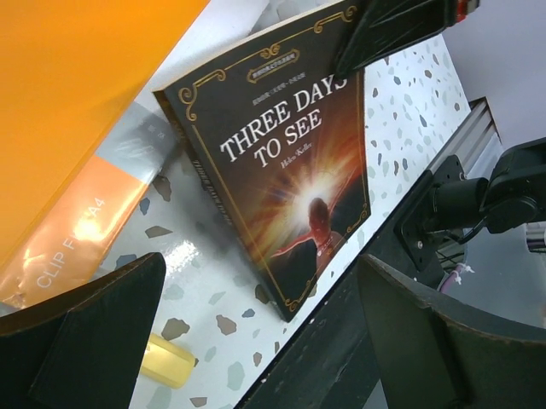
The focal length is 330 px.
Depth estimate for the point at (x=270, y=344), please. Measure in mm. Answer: The camera is separated from the point at (x=270, y=344) by 278 mm.
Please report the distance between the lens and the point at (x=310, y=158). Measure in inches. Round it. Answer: The point at (x=310, y=158) lies at roughly 10 in from the camera.
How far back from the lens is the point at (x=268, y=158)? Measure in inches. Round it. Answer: Relative to the camera, the point at (x=268, y=158) sits at a depth of 9 in.
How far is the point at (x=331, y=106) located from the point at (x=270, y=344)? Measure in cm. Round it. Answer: In the real scene, the point at (x=331, y=106) and the point at (x=270, y=344) are separated by 20 cm, point to point.
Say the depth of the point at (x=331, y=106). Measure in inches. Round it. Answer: Measured from the camera, the point at (x=331, y=106) is 10 in away.
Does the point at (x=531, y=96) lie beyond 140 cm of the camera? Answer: no
